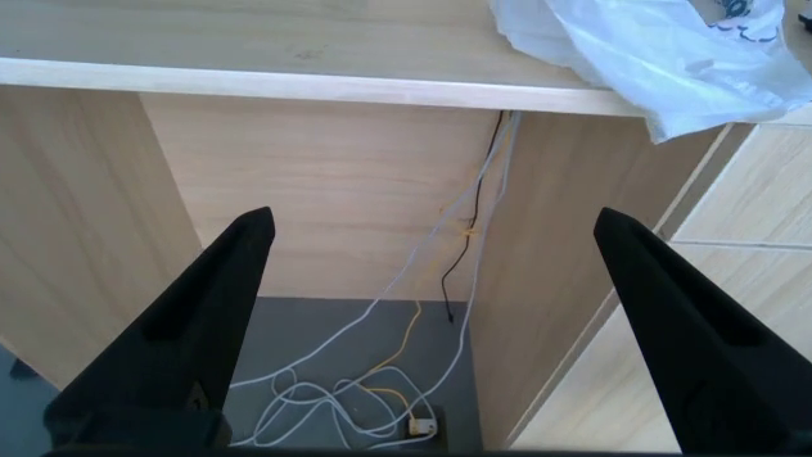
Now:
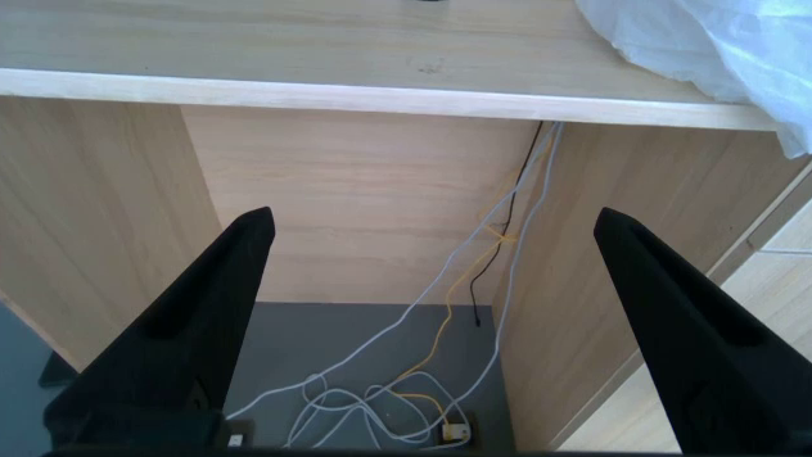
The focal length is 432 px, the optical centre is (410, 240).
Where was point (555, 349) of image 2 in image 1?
[513, 344]
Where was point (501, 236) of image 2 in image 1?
[465, 231]
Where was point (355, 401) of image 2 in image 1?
[323, 395]
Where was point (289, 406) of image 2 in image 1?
[257, 399]
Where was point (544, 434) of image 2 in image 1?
[503, 429]
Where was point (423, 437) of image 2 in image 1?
[389, 431]
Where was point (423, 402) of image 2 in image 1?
[390, 396]
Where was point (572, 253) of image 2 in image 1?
[527, 247]
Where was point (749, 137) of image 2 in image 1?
hidden
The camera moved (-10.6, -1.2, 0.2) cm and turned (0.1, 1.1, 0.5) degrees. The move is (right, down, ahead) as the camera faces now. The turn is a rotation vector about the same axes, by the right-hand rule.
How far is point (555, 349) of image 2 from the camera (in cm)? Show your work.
Match in image 1: (513, 344)
Lens distortion: small
Without the rotation = (513, 344) rotated by (-0.1, -1.1, -0.5) degrees = (505, 343)
Parallax in x = 505 - 555 = -50 px
Pixels from centre = 505 - 410 = 95 px
Depth = (focal length · move right - pixels from centre · move ahead) / parallax = (432 · (-10.6) - 95 · 0.2) / (-50) = (-4579.2 - 19) / (-50) = -4598.2 / (-50) = 92.0 cm
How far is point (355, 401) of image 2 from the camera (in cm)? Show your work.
Match in image 1: (323, 395)
Lens distortion: small
Without the rotation = (323, 395) rotated by (-0.1, -1.1, -0.5) degrees = (316, 397)
Parallax in x = 316 - 355 = -39 px
Pixels from centre = 316 - 410 = -94 px
Depth = (focal length · move right - pixels from centre · move ahead) / parallax = (432 · (-10.6) - (-94) · 0.2) / (-39) = (-4579.2 - (-18.8)) / (-39) = -4560.4 / (-39) = 116.9 cm
